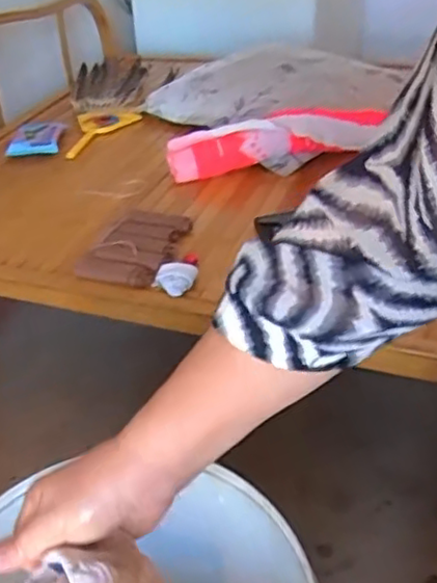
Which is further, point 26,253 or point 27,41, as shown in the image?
point 27,41

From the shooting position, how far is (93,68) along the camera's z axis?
5.193 ft

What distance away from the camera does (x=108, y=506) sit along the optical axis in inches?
16.06

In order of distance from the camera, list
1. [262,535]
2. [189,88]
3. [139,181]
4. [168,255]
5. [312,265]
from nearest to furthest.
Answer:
[312,265] < [262,535] < [168,255] < [139,181] < [189,88]

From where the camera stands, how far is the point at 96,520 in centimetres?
40.9

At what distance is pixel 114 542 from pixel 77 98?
120.4 centimetres

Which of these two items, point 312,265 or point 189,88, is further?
point 189,88

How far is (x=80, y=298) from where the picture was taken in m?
0.837

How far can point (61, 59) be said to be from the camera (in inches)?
58.90

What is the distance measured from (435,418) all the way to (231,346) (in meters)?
0.713

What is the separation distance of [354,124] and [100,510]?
832 millimetres

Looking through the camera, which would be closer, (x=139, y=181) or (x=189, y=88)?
(x=139, y=181)

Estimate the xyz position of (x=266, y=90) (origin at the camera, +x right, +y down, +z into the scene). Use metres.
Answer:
(0.081, -0.355, 1.188)

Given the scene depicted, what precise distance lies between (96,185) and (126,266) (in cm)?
30.7

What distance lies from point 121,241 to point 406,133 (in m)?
0.620

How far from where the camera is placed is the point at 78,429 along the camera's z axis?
1.067 meters

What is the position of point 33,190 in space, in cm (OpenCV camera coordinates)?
(-31.5, -17.1, 111.5)

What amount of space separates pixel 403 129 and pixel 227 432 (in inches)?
8.16

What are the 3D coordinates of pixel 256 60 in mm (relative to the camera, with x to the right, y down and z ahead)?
(69, -433, 1259)

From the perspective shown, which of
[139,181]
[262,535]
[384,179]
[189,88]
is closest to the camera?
[384,179]

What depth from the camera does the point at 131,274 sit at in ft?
2.742

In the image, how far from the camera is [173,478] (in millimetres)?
420

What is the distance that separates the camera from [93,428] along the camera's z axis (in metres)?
1.075
